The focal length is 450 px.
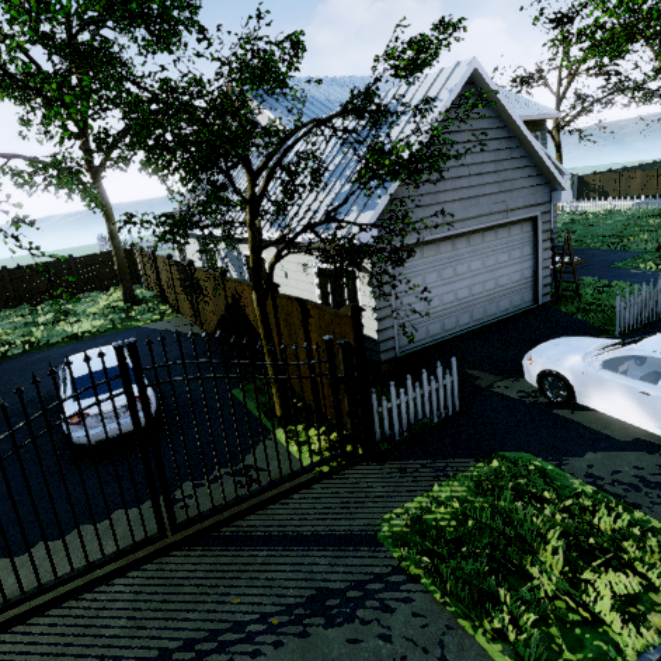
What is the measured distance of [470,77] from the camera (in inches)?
390

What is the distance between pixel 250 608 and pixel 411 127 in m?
9.23

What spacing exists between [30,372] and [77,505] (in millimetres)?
8292

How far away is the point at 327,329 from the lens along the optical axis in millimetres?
8015

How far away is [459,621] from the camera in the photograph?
5.14m

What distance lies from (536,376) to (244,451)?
572 cm

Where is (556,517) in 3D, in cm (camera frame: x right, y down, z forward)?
(285, 234, 620)

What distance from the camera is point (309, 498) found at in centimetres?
704

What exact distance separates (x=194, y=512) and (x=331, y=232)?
19.5 ft

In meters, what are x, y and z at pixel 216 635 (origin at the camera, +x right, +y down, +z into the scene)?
(-1.26, 3.30, 5.10)

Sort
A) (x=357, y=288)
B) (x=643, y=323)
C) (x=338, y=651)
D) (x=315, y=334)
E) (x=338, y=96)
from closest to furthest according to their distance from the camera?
(x=338, y=651)
(x=315, y=334)
(x=357, y=288)
(x=643, y=323)
(x=338, y=96)

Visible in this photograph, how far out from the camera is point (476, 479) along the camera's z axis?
23.5ft

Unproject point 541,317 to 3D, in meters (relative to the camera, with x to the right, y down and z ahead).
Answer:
(5.37, -0.39, 12.07)

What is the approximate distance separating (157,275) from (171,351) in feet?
27.4

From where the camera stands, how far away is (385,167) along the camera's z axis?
207 inches

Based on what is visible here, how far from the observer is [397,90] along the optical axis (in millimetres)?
11313

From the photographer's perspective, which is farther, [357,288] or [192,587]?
[357,288]

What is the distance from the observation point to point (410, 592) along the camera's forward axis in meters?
5.45

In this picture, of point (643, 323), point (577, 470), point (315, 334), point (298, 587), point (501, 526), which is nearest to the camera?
point (298, 587)

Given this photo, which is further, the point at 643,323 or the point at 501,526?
the point at 643,323

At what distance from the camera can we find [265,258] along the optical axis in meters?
14.1

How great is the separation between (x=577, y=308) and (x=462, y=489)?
29.4 ft

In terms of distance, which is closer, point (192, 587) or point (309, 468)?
point (192, 587)
